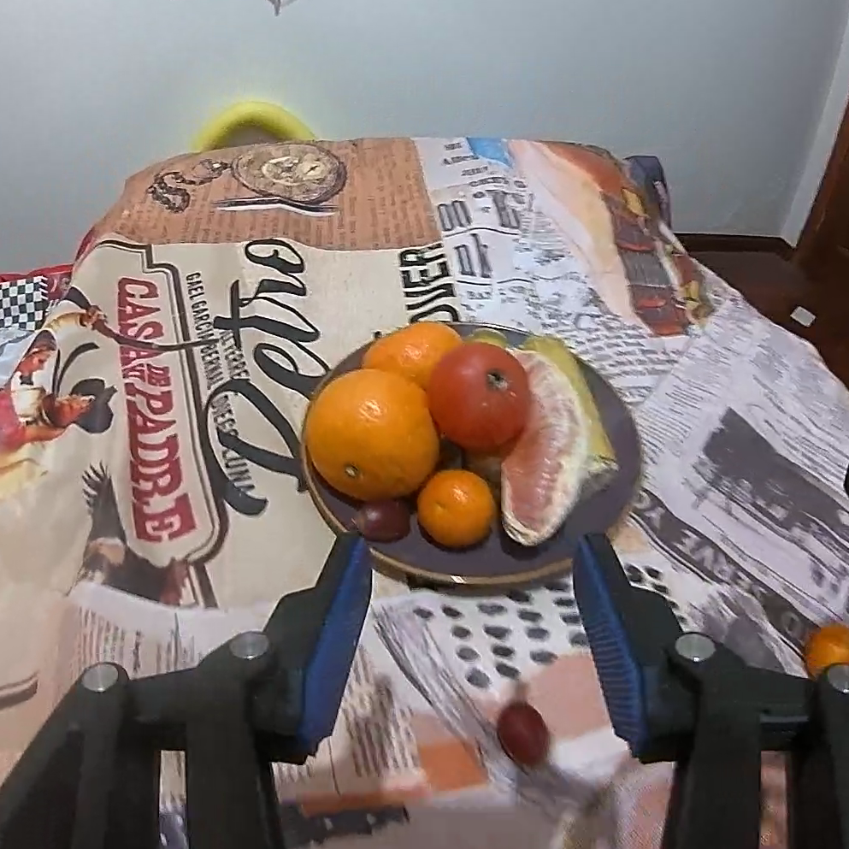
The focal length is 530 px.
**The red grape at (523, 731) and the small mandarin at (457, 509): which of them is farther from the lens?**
the small mandarin

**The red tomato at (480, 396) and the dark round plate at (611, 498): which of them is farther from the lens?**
the dark round plate

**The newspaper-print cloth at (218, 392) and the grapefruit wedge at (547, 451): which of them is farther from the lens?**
the newspaper-print cloth

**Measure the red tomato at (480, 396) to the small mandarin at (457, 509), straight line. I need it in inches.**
2.1 in

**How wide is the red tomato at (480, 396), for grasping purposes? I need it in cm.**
5.0 cm

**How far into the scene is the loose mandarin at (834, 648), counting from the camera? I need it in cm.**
21.4 cm

